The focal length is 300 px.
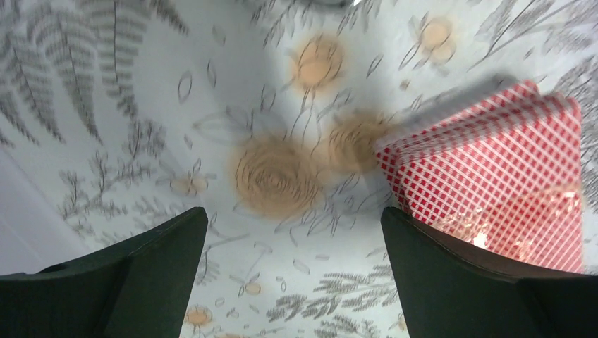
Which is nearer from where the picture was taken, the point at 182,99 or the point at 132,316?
the point at 132,316

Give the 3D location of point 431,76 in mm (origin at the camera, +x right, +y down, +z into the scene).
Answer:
(52, -38, 119)

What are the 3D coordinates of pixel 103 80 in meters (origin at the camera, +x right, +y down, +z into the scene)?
(-0.082, -0.038, 0.125)

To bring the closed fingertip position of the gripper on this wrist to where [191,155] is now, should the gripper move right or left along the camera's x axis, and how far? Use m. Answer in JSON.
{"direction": "left", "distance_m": 0.048}

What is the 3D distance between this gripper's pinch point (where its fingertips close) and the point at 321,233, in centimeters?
2.2

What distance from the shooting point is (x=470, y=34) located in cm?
11.2

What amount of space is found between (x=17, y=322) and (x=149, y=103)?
0.096m

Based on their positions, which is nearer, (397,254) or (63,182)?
(397,254)

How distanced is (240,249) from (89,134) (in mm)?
92

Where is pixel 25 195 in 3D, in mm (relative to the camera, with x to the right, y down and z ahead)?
(-142, 12, 155)

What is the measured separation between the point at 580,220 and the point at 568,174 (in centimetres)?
2.7

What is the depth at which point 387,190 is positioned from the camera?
0.145 metres

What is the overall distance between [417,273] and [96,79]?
148mm

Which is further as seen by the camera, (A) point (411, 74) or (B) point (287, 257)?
(B) point (287, 257)

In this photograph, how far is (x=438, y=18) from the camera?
0.359 feet

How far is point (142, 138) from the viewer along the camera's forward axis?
137mm

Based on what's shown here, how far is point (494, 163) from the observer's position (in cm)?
11.8

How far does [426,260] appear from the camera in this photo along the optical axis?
100 mm

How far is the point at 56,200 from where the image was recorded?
0.156 meters

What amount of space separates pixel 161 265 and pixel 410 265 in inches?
3.48

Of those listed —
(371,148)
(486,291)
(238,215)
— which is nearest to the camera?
(486,291)

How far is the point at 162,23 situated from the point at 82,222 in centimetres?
11.7

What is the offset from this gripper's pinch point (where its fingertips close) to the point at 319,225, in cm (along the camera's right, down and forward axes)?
(1.2, 0.9, 0.8)

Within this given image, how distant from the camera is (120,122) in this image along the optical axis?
0.134m

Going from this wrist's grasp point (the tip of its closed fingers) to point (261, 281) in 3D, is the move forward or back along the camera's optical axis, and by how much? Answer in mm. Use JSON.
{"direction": "forward", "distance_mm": 30}

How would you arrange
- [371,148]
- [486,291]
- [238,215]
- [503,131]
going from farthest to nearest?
[238,215] > [371,148] > [503,131] > [486,291]

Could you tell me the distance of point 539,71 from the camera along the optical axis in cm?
11.7
